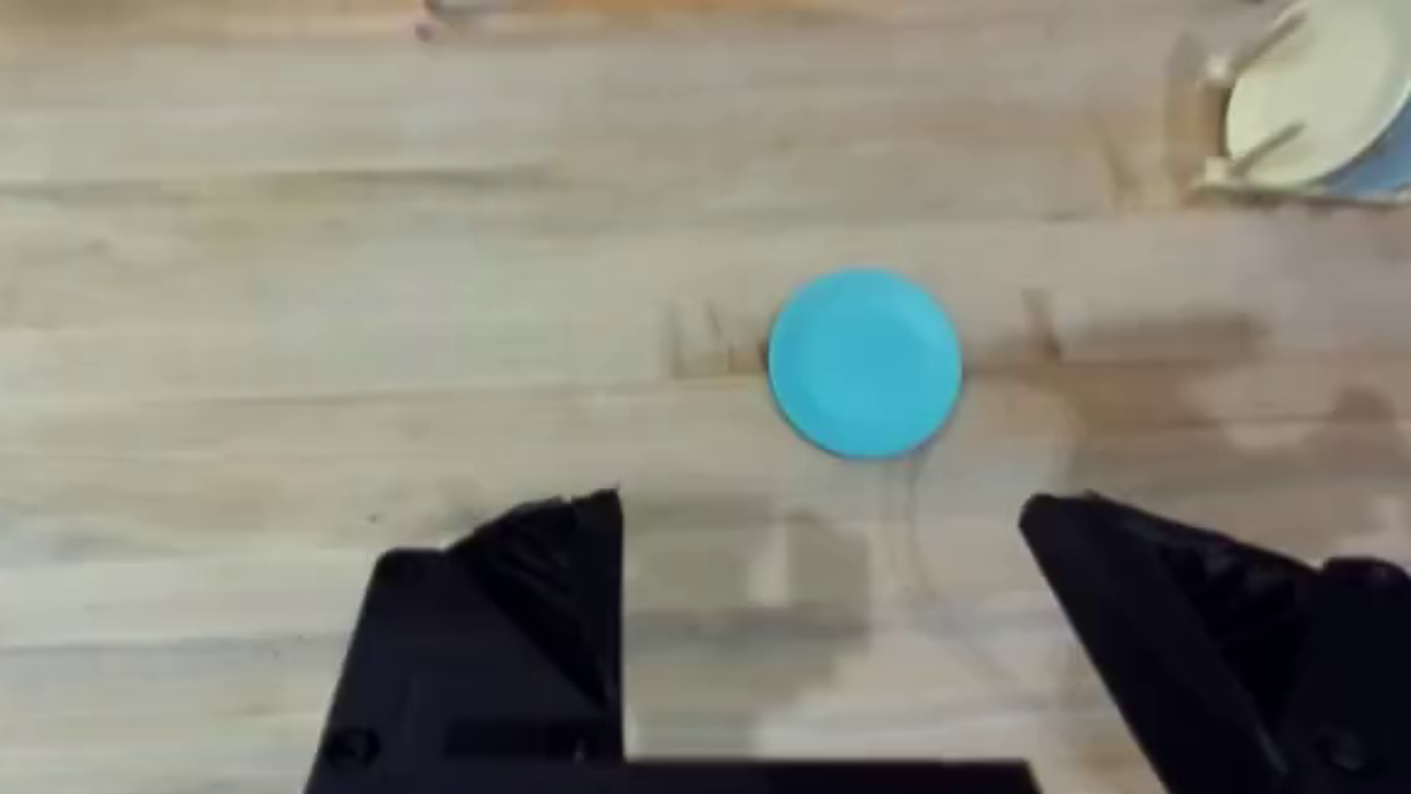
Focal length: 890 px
* **width (the plate at pixel <865, 345>):** 116 millimetres
